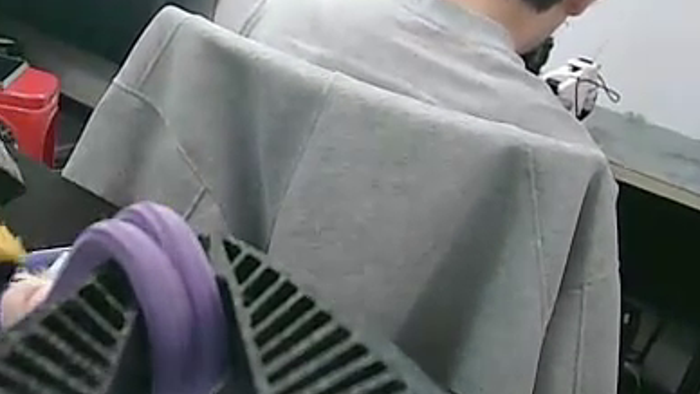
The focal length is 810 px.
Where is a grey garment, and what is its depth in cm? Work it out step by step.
Location: (455, 232)
Edges: (132, 55), (618, 320)
Apparent size = √((618 − 132)² + (320 − 55)²) = 554 px
True size ≈ 57.7 cm
Distance = focal length × true size ÷ apparent size = 810 × 57.7 ÷ 554 = 84.4 cm
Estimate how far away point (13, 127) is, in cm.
208.9
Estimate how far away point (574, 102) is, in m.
1.768
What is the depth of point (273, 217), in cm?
88.7
